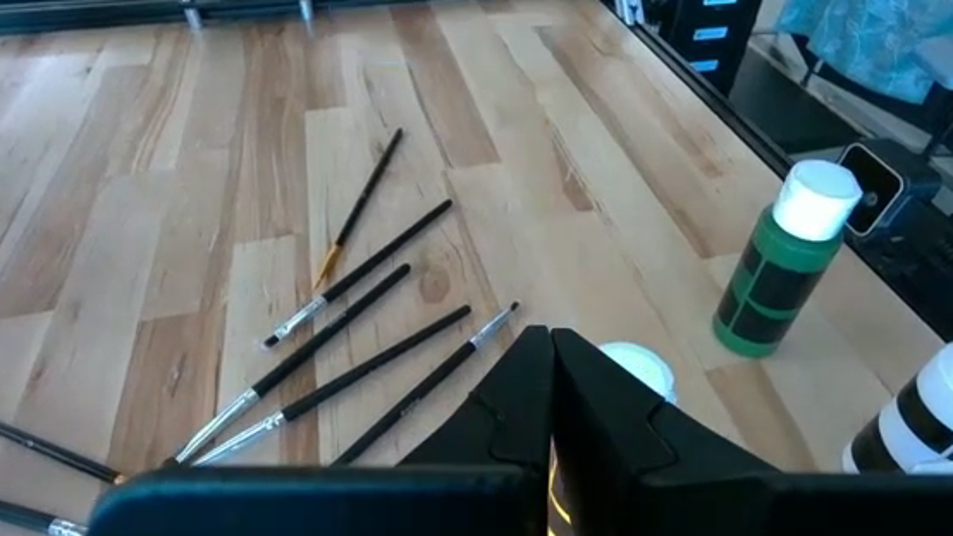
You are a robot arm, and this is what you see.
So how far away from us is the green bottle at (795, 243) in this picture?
22.6 cm.
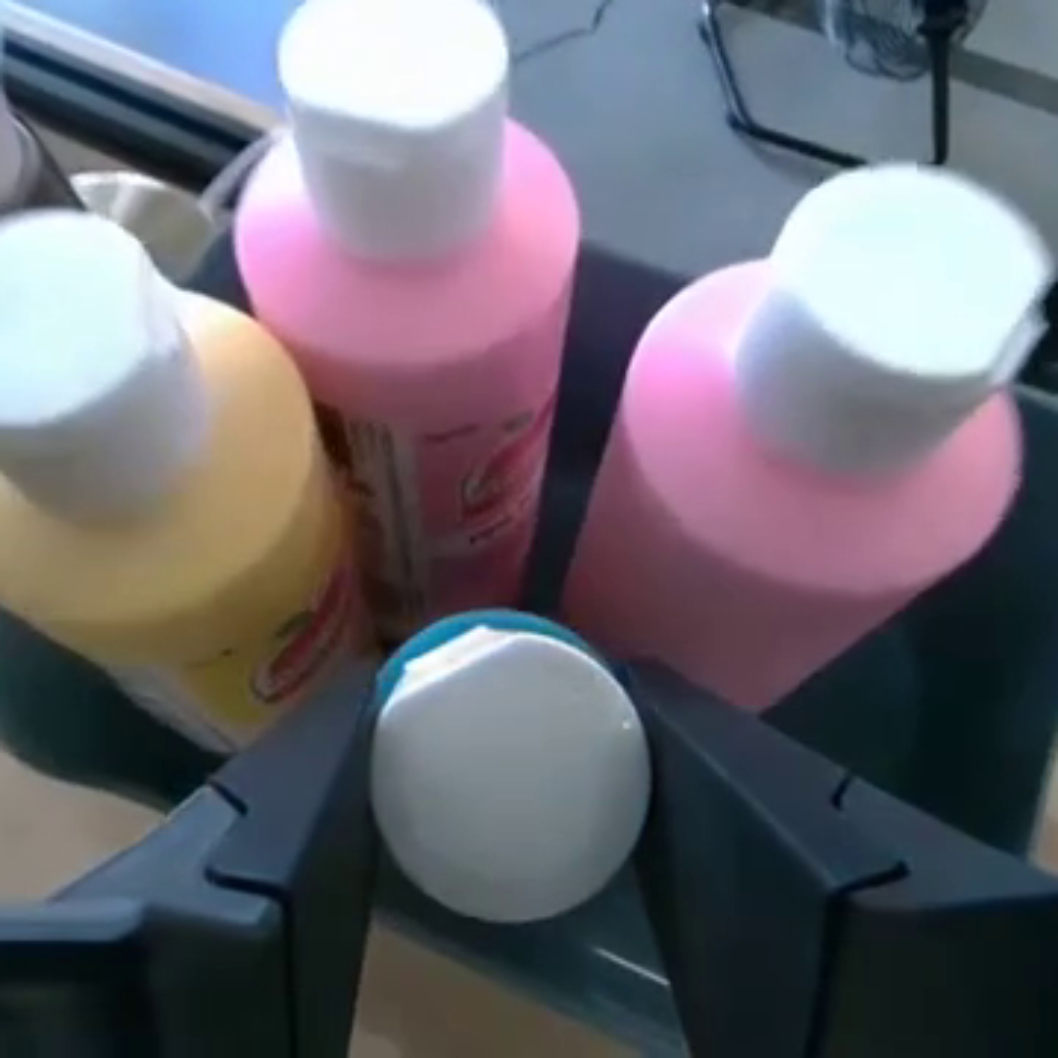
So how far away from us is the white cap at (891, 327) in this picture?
9.5 cm.
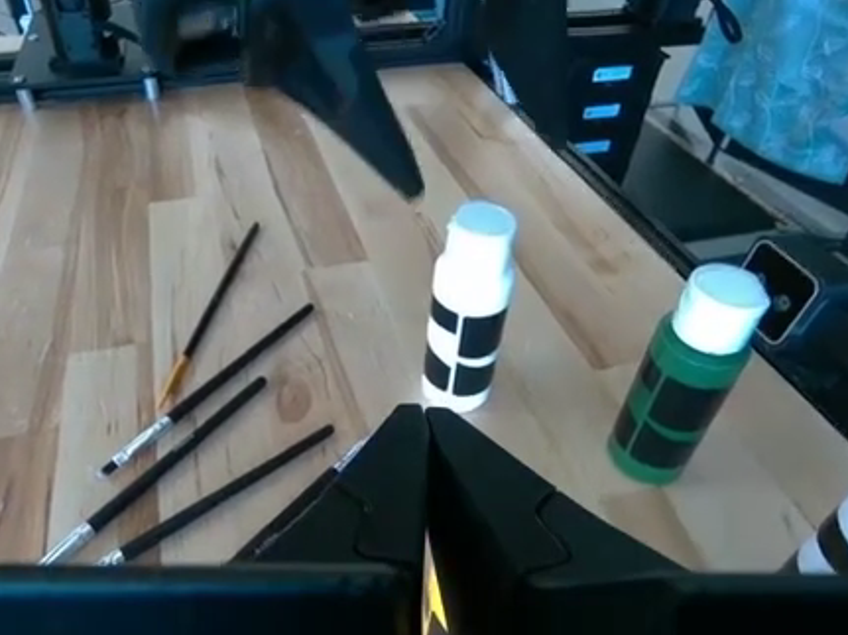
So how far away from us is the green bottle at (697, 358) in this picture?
23.2 cm.
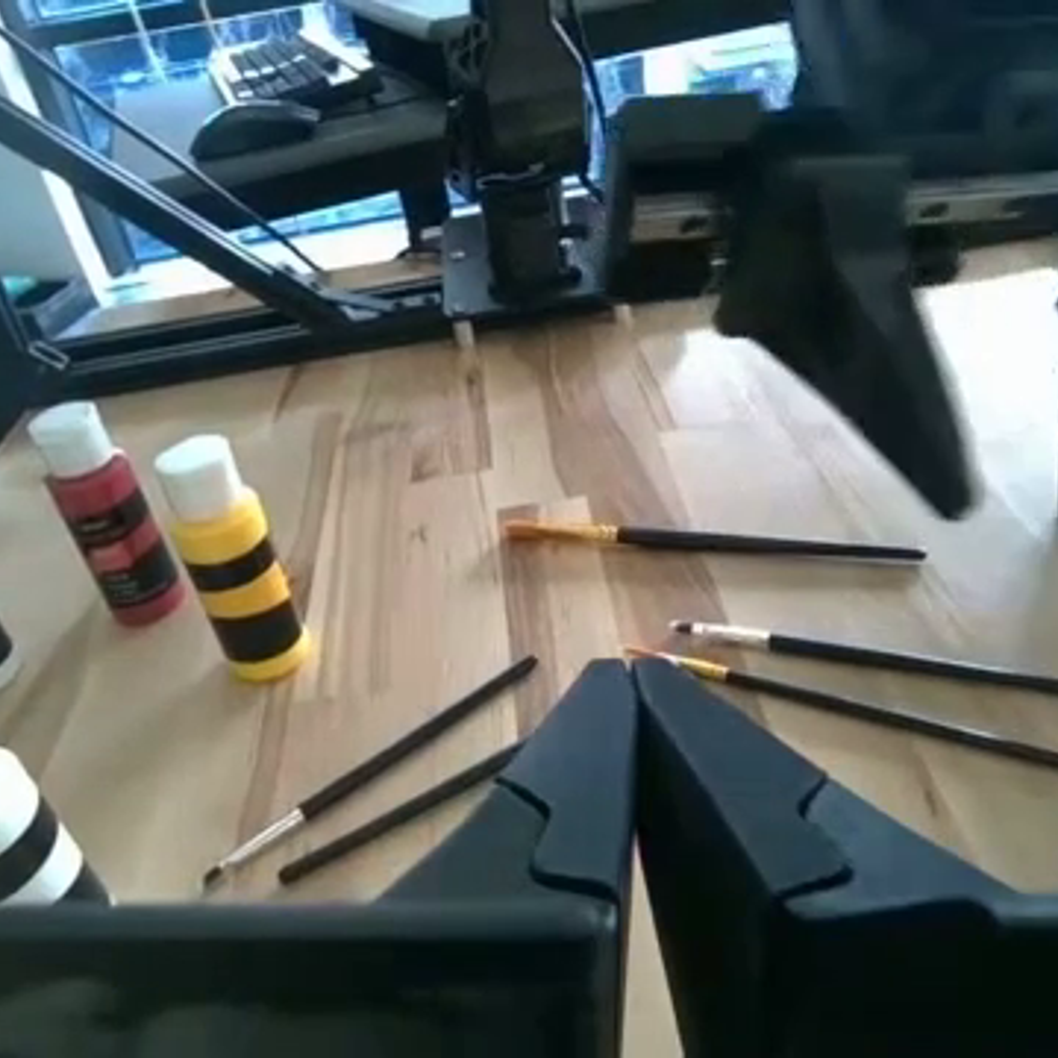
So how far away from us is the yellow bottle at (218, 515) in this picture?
34.5 cm.
